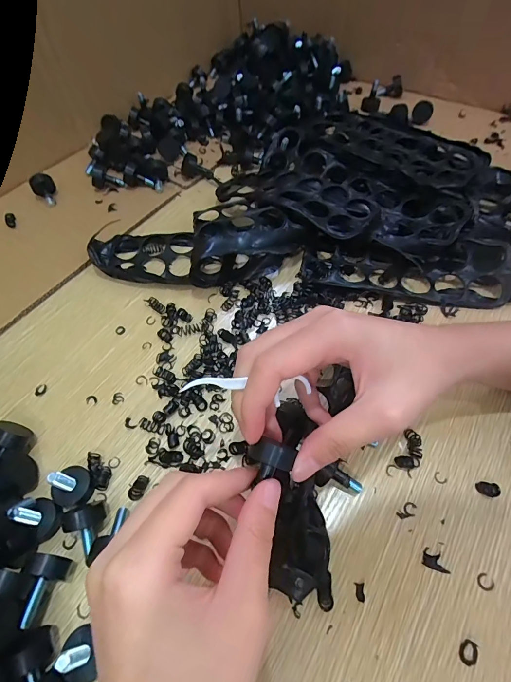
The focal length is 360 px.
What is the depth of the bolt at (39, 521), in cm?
21.5
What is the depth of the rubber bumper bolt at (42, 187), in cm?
40.1
